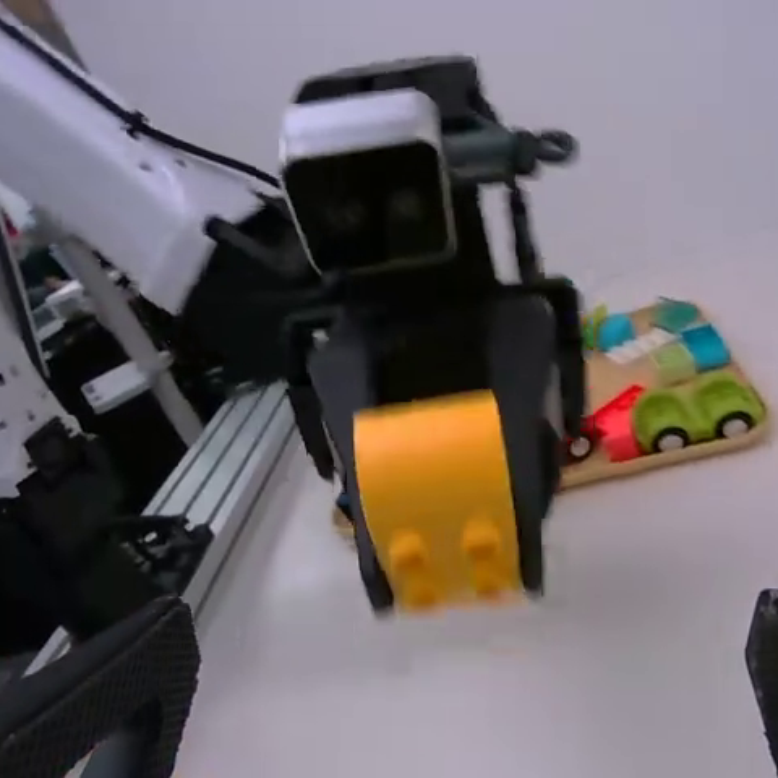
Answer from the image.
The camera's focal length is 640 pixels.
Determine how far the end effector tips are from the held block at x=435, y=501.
About 1.7in from the held block at x=435, y=501.
